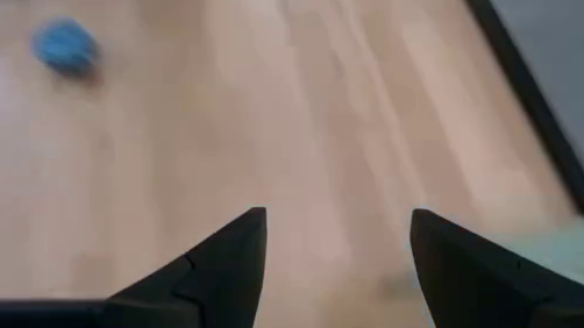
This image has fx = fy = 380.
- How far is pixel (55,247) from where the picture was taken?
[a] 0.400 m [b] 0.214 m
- [a]
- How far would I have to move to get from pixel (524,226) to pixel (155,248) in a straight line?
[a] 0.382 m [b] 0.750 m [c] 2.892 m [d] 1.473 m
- [a]
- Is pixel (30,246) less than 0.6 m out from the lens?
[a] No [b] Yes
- [b]
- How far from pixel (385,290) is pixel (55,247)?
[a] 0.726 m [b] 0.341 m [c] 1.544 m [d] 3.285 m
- [b]
